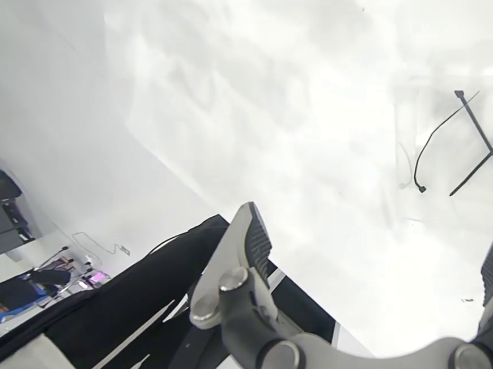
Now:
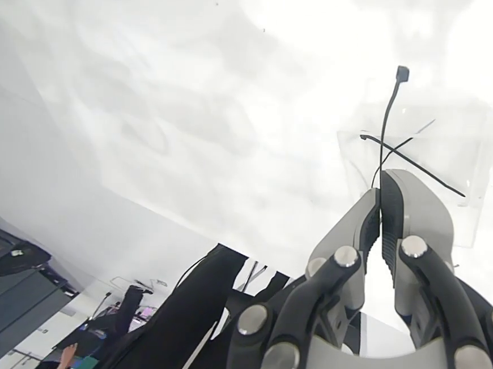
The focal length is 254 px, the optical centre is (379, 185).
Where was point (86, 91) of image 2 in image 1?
[153, 28]
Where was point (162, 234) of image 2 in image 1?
[144, 200]
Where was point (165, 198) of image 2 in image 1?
[184, 155]
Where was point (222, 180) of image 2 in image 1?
[253, 151]
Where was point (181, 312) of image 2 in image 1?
[142, 284]
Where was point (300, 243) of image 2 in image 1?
[307, 237]
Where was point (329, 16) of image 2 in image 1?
[435, 12]
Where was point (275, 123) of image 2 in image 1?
[335, 104]
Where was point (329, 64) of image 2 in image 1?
[416, 59]
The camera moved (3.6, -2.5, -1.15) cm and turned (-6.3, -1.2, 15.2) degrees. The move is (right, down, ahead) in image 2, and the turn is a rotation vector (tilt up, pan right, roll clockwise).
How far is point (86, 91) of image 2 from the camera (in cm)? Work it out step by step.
In image 1: (153, 28)
Lens distortion: small
Without the rotation = (153, 28) rotated by (6.3, 1.2, -15.2) degrees = (110, 60)
Parallax in y = 60 − 91 = -31 px
Pixels from centre = 60 − 185 = -125 px
Depth = (focal length × move down − pixels from centre × move ahead) ÷ parallax = (254 × (-2.5) − (-125) × (-1.15)) ÷ (-31) = (-635 − 143.75) ÷ (-31) = -778.75 ÷ (-31) = 25.1 cm
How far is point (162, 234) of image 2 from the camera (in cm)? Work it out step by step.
In image 1: (144, 200)
Lens distortion: small
Without the rotation = (144, 200) rotated by (6.3, 1.2, -15.2) degrees = (165, 231)
Parallax in x = 165 − 162 = 3 px, too small to triangulate
Depth ≈ 196.0 cm
